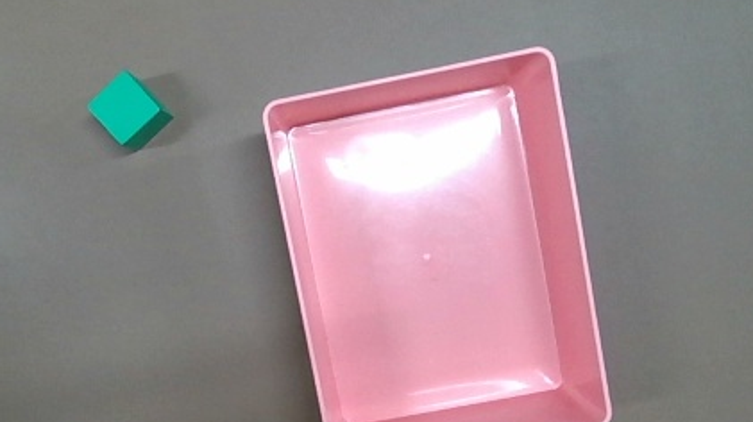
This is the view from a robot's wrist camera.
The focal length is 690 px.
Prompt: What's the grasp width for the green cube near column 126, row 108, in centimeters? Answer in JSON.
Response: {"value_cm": 6}

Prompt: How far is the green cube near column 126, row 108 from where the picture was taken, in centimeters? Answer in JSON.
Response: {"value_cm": 62}

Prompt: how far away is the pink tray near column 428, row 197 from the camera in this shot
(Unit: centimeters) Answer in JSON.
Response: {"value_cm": 66}

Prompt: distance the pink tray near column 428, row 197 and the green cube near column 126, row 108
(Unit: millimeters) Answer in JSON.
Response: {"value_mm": 291}

